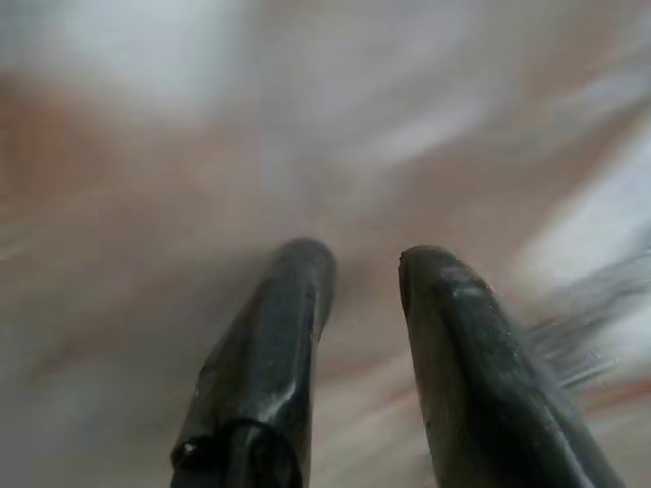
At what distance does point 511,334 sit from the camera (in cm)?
6.2

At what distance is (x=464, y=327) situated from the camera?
63mm

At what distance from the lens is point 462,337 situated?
0.062 metres

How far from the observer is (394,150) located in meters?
0.112

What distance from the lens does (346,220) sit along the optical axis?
111mm

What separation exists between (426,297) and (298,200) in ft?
0.158

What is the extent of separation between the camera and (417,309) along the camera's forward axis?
0.076m

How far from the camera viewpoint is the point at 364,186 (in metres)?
0.112

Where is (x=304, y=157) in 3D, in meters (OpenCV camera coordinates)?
(-0.005, -0.021, 0.109)

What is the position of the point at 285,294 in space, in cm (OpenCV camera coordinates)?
(-0.7, 1.0, 7.2)

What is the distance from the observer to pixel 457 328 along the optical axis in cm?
6.4

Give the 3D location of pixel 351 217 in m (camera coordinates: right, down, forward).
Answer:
(0.008, -0.006, 0.112)

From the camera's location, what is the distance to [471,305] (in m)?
0.066
